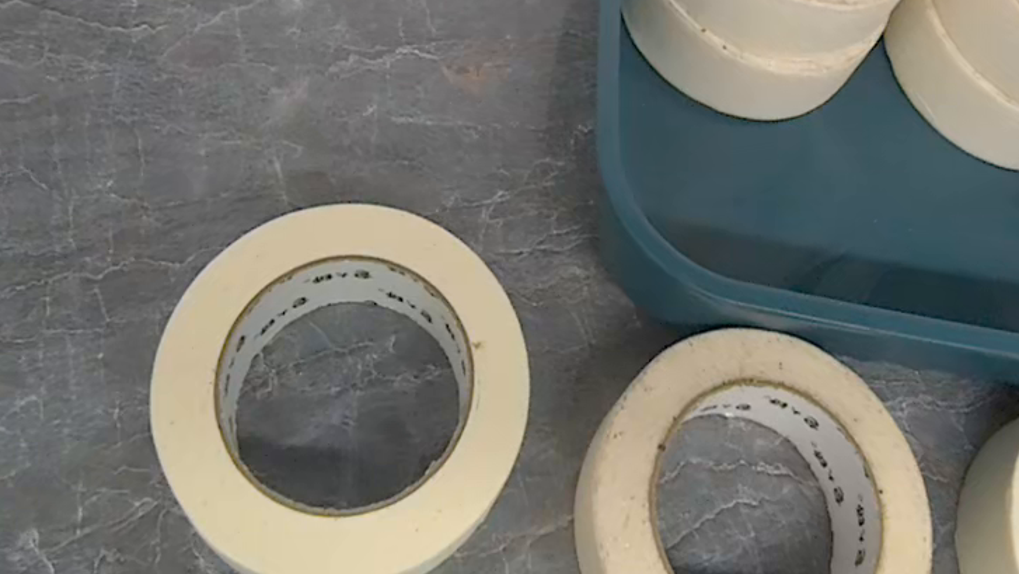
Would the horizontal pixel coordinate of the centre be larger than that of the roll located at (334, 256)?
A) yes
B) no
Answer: A) yes
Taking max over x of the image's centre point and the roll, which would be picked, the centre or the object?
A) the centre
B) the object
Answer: A) the centre
